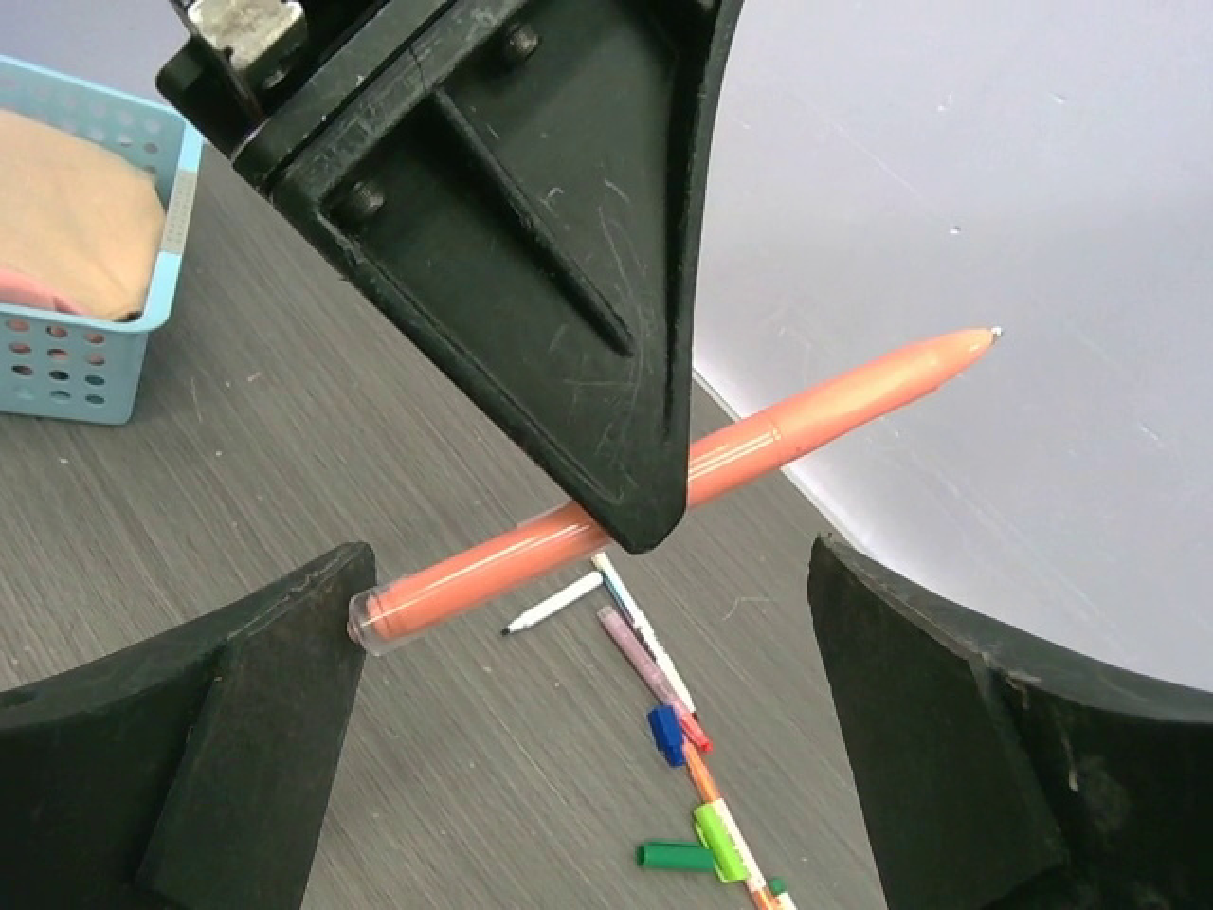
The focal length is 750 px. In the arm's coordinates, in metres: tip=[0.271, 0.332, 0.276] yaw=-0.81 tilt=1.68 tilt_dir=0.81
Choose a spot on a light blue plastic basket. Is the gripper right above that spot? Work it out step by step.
Light blue plastic basket: at (69, 368)
Going straight down, the gripper lands at: (585, 552)
Gap right in the image: about -0.183 m
Gap up in the image: about 0.199 m
Image right, in the arm's axes = (cos(yaw), sin(yaw)) = (cos(-0.81), sin(-0.81)) = (0.689, -0.724)
Image up, in the arm's axes = (-sin(yaw), cos(yaw)) = (0.724, 0.689)
Move = gap right * image right + gap up * image up = -0.183 * (0.689, -0.724) + 0.199 * (0.724, 0.689) = (0.018, 0.270) m
Target = tip + move = (0.271, 0.332) + (0.018, 0.270) = (0.289, 0.602) m
Length of the move = sqrt(0.018^2 + 0.270^2) = 0.271 m
Lined up (within 0.02 m)? 0.271 >= 0.02, so no
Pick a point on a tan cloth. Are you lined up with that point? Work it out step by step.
Tan cloth: at (82, 213)
Going straight down, the gripper lands at: (585, 552)
Gap right in the image: about -0.219 m
Gap up in the image: about 0.288 m
Image right, in the arm's axes = (cos(yaw), sin(yaw)) = (cos(-0.81), sin(-0.81)) = (0.689, -0.724)
Image up, in the arm's axes = (-sin(yaw), cos(yaw)) = (0.724, 0.689)
Move = gap right * image right + gap up * image up = -0.219 * (0.689, -0.724) + 0.288 * (0.724, 0.689) = (0.058, 0.357) m
Target = tip + move = (0.271, 0.332) + (0.058, 0.357) = (0.329, 0.689) m
Length of the move = sqrt(0.058^2 + 0.357^2) = 0.362 m
Lined up (within 0.02 m)? 0.362 >= 0.02, so no
